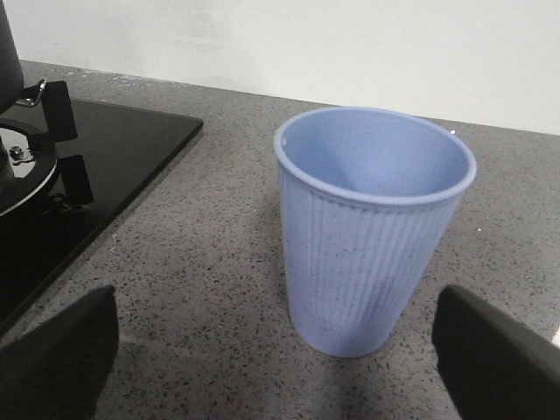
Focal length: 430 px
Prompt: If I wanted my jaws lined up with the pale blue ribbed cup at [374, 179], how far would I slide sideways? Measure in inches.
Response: Best guess: 1.9 in right.

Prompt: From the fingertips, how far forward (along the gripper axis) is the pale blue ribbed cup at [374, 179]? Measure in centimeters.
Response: Around 11.2 cm to go.

